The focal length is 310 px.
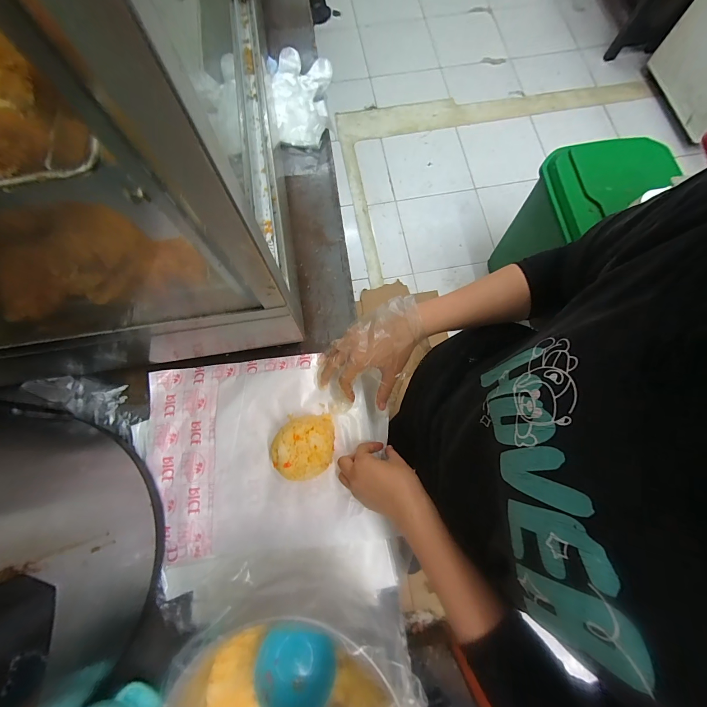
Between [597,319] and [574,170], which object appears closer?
[597,319]

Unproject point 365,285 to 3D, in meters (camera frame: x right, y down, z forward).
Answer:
(0.058, -0.320, 1.471)

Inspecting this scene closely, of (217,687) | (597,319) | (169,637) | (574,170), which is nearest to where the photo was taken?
(597,319)

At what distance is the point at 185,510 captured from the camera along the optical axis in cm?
44.7

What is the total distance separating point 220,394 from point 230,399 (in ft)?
0.07

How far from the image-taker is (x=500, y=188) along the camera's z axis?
1634mm

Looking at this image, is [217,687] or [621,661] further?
[217,687]

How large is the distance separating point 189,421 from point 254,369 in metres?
0.12

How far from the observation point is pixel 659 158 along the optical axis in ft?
2.99

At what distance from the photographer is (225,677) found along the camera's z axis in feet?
1.22

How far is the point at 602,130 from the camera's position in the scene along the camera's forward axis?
184.1cm

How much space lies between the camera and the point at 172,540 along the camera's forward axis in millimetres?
441

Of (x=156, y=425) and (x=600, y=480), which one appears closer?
(x=600, y=480)

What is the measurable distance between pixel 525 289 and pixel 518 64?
93.26 inches

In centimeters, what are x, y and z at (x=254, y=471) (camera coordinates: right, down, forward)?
(-14.3, 17.2, 45.7)

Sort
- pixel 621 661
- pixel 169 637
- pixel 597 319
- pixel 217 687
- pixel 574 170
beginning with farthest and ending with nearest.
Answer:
pixel 574 170 > pixel 169 637 > pixel 217 687 > pixel 597 319 > pixel 621 661

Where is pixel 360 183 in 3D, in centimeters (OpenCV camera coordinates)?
(3.4, -88.8, 164.2)

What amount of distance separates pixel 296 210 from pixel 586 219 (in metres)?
0.83

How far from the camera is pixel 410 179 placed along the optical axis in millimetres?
1657

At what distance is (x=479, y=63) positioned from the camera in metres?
1.88

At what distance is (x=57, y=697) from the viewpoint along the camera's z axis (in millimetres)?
324

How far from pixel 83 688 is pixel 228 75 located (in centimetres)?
102.1

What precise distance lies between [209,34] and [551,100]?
1995mm
